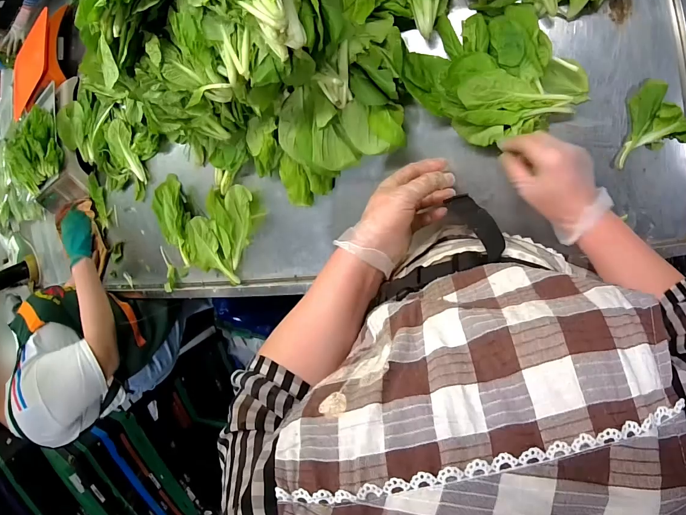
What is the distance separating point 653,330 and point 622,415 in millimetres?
67

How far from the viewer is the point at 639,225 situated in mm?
394

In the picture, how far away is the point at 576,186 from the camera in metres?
0.318

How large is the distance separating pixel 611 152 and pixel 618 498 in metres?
0.446

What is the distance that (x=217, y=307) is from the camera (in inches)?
40.22

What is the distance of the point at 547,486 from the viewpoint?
142mm

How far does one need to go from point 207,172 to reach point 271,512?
570 mm

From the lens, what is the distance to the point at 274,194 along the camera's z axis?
599mm

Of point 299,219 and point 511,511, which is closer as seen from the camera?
point 511,511

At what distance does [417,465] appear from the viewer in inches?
6.96

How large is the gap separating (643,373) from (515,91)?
37.0 centimetres

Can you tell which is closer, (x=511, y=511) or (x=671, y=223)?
(x=511, y=511)

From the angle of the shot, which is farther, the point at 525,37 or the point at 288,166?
the point at 288,166

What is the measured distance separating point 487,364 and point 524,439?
2.09 inches

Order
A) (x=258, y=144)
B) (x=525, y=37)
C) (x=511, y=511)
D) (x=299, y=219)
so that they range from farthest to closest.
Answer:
(x=299, y=219)
(x=258, y=144)
(x=525, y=37)
(x=511, y=511)

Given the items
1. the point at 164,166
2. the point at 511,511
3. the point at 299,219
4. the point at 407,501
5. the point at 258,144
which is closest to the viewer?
the point at 511,511

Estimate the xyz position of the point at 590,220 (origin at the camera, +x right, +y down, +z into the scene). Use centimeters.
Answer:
(25.1, -3.6, 31.8)

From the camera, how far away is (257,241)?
63.8cm

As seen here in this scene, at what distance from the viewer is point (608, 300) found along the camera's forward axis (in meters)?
0.192

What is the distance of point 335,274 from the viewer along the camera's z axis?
1.252 feet

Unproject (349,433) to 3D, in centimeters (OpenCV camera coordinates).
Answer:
(-0.2, 10.2, 20.2)

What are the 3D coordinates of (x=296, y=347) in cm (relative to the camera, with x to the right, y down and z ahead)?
(-4.9, 8.8, 36.0)

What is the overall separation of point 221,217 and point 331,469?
20.21 inches
